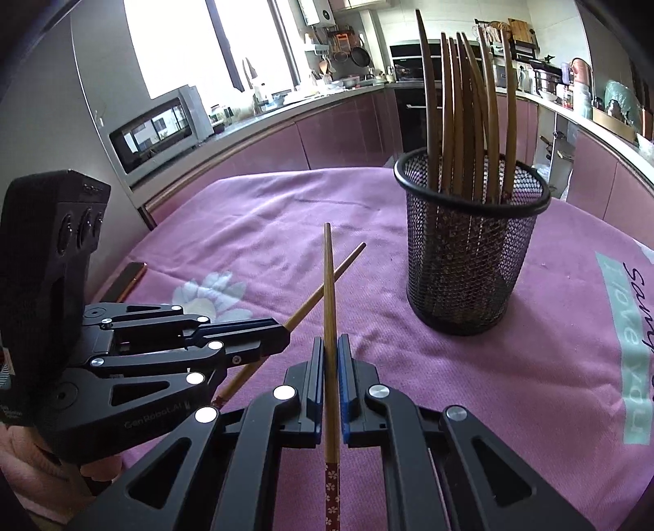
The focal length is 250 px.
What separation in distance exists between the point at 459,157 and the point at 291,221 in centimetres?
20.4

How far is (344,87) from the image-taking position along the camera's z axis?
1.368m

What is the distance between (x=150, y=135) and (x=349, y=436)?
0.922 metres

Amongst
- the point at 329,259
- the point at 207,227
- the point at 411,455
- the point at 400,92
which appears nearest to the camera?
the point at 411,455

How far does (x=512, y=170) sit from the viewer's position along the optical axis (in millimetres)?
106

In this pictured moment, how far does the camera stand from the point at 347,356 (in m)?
0.099

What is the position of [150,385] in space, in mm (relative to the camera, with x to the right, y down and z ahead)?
(-69, 40, 74)

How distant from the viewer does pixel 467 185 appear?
5.09 inches

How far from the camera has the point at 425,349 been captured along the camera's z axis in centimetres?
14.5

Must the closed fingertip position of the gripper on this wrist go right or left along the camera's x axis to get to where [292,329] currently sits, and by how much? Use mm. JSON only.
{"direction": "left", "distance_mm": 23}

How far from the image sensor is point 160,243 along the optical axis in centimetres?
35.5

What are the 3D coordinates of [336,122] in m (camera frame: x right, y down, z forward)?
(0.044, -0.863, 1.156)

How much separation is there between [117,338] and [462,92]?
0.872 ft

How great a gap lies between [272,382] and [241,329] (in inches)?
1.76

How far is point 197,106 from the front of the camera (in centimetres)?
66.0

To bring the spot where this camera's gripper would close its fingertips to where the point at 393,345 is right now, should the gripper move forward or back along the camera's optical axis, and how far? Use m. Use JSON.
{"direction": "forward", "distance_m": 0.024}

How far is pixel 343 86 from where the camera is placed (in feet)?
4.881

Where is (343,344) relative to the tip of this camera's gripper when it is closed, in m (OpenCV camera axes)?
(0.006, -0.009, -0.020)

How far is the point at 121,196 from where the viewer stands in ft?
1.184

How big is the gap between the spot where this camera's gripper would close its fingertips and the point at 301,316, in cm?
3.4

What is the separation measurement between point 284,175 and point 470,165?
31.6cm

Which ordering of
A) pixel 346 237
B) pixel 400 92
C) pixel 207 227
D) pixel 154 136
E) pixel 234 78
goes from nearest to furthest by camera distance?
pixel 346 237
pixel 207 227
pixel 154 136
pixel 234 78
pixel 400 92

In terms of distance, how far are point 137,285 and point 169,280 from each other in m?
0.080

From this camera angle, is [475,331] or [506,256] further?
[475,331]

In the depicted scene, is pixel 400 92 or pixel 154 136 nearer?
pixel 154 136

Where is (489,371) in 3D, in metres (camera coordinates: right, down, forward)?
(0.097, 0.053, 0.122)

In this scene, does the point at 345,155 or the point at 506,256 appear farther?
the point at 345,155
